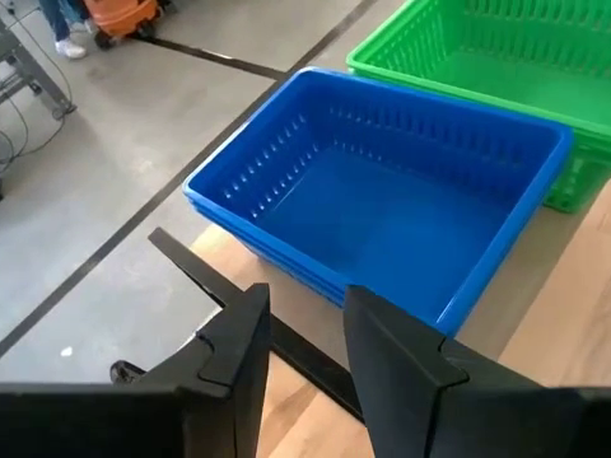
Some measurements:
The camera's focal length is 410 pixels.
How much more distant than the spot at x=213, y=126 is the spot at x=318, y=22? ~0.34 m
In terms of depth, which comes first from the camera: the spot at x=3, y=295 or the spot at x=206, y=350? the spot at x=206, y=350
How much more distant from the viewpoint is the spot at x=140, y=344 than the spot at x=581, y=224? ~1.06 m
